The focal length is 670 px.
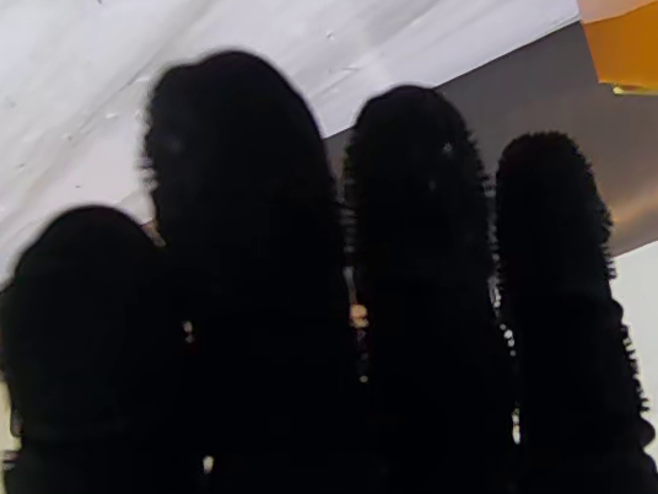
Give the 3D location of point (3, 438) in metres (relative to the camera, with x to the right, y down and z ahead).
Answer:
(-0.286, 0.172, 0.653)

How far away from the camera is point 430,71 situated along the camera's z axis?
455 mm

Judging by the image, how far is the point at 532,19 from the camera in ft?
1.374

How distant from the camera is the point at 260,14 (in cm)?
23.0

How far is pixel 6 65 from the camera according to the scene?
19.8 centimetres

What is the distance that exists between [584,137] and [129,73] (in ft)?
1.224

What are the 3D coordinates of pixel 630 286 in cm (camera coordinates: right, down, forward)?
(23.8, 3.1, 49.8)

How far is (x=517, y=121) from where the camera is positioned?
0.516 m

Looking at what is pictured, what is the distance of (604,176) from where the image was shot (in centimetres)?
49.7

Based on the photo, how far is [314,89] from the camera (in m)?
0.363

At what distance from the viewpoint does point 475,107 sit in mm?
528

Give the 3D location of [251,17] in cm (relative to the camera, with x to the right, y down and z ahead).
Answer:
(-2.4, -7.5, 22.9)

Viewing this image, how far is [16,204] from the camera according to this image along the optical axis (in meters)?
0.358
